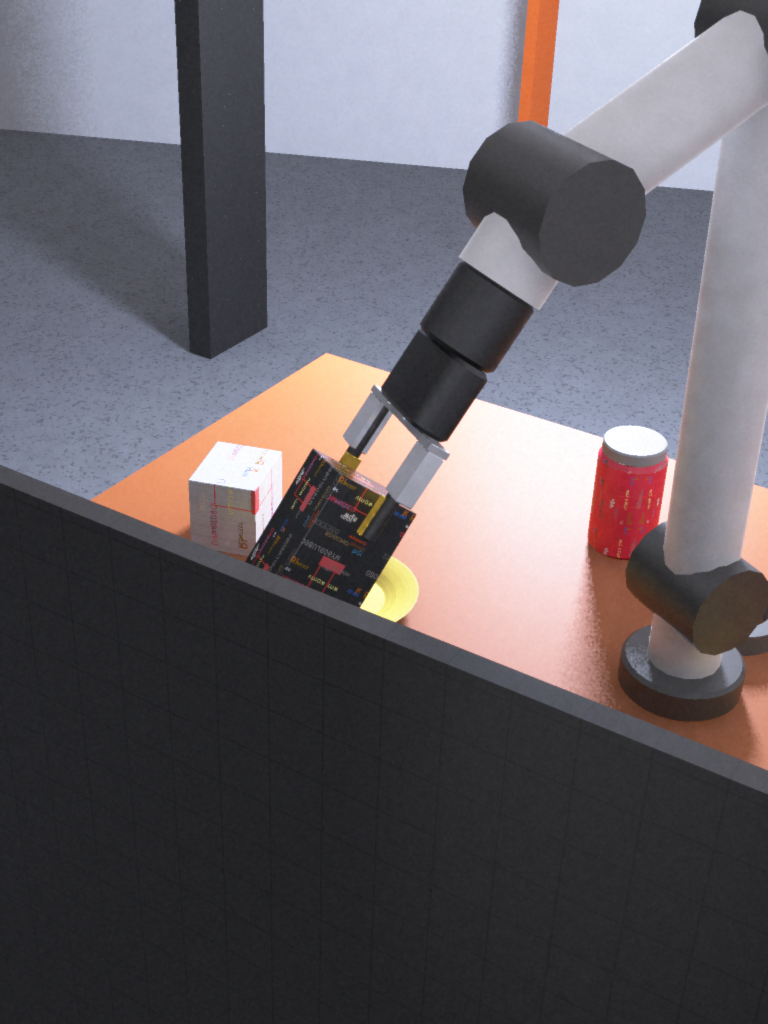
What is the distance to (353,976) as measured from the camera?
1121 millimetres

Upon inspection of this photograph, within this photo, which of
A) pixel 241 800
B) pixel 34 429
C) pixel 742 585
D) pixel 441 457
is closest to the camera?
pixel 441 457

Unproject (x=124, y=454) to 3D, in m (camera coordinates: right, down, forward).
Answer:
(-0.582, -0.129, 3.146)

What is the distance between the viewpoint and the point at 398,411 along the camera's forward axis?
3.468 ft

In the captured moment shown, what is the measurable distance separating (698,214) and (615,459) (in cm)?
331.8

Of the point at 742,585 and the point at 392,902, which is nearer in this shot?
the point at 392,902

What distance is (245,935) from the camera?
1.18 meters

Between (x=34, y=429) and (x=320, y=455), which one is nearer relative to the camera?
(x=320, y=455)

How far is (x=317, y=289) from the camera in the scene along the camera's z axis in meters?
3.98

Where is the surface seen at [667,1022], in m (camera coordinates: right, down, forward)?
(0.191, 0.345, 0.948)

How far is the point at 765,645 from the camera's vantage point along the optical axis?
1.44 meters

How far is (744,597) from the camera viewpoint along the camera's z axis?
1295 millimetres

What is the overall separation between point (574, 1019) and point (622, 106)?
653 mm

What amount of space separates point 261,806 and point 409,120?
4.11 m

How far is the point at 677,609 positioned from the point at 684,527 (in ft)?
0.26

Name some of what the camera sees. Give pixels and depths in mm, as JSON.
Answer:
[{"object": "jar", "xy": [627, 489], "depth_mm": 1530}]

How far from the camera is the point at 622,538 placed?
1.56 m

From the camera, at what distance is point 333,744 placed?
3.309ft
